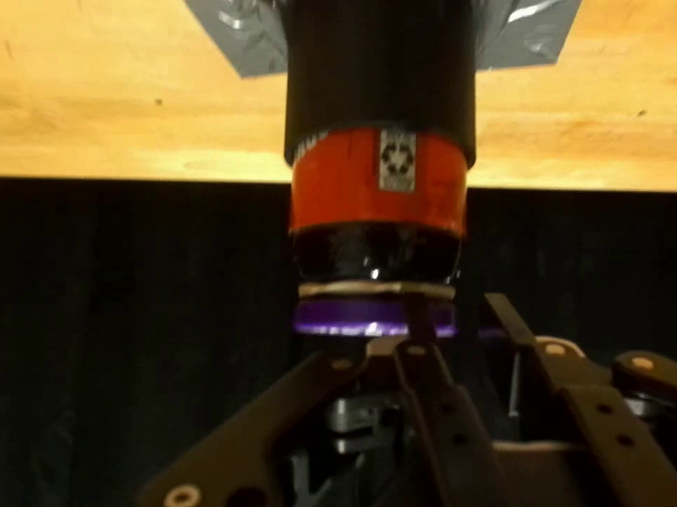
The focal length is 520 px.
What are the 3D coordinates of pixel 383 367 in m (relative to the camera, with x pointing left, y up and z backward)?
(-0.011, -0.028, -0.128)

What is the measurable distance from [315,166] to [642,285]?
62.1 cm

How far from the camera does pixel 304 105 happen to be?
7.75 inches

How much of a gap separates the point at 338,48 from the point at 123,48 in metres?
0.133

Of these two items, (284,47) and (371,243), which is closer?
(371,243)

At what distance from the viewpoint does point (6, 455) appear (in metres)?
0.664

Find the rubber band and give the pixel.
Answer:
[360, 287]

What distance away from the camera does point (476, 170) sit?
43.7cm

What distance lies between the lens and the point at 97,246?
0.688m

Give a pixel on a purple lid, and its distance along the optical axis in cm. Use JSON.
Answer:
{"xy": [348, 313], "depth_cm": 17.5}

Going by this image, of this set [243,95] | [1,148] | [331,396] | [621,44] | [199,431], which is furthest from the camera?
[199,431]

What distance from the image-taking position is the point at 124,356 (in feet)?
2.196

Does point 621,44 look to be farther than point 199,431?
No

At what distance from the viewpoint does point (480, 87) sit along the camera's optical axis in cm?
29.3

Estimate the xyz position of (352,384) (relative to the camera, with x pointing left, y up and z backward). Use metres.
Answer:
(-0.003, -0.029, -0.116)

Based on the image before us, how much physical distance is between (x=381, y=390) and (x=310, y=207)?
8.4 cm

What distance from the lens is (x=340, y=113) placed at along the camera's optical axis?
7.32 inches

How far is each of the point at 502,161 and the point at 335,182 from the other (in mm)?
270

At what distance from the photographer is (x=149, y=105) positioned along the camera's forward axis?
33.2 centimetres
